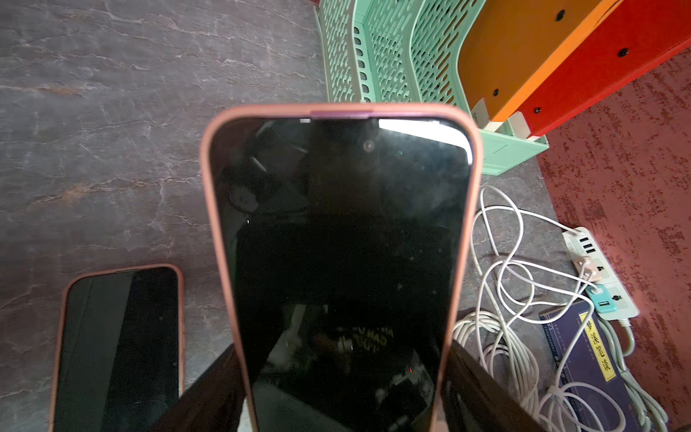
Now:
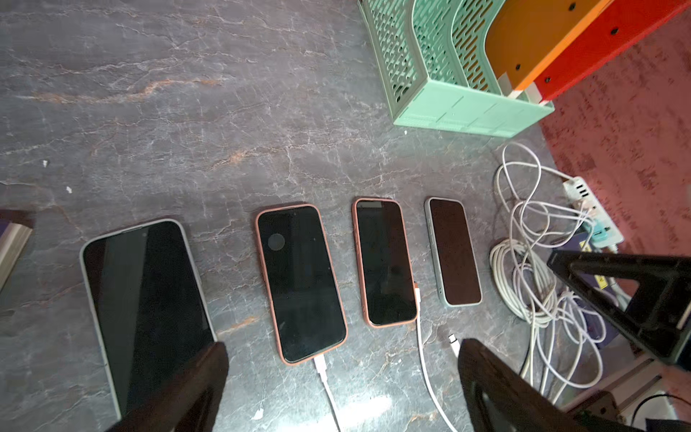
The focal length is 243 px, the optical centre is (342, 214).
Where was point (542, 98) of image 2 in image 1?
[531, 132]
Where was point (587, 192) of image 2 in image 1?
[594, 248]
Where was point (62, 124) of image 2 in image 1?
out of view
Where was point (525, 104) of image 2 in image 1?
[508, 138]
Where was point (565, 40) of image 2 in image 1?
[552, 59]
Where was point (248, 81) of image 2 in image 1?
[127, 92]
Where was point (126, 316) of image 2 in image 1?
out of view
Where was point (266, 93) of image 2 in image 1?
[151, 108]
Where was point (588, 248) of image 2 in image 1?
[592, 323]
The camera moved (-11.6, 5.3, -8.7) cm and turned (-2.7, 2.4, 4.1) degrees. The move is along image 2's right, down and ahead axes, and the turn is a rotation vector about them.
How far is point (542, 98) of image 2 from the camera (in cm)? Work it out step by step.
Same point in image 1: (531, 132)
Lens distortion: small, but non-square pixels can throw off triangulation
Depth: about 43.9 cm
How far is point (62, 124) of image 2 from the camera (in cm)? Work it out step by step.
Same point in image 1: out of view, so can't triangulate
Depth: about 22.8 cm
